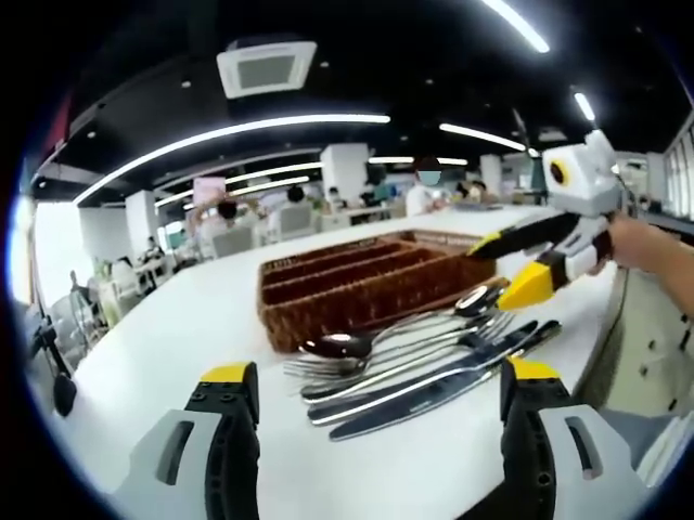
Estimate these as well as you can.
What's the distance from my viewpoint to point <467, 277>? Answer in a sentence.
The estimated depth of point <467, 277> from the camera is 30 centimeters.
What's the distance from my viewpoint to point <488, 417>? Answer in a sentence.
The estimated depth of point <488, 417> from the camera is 10 centimeters.
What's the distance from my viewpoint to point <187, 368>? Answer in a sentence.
The estimated depth of point <187, 368> from the camera is 17 centimeters.
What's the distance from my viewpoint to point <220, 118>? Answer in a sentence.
The estimated depth of point <220, 118> from the camera is 230 centimeters.
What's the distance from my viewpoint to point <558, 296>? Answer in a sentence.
The estimated depth of point <558, 296> from the camera is 21 centimeters.
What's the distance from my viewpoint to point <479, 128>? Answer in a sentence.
The estimated depth of point <479, 128> from the camera is 361 centimeters.
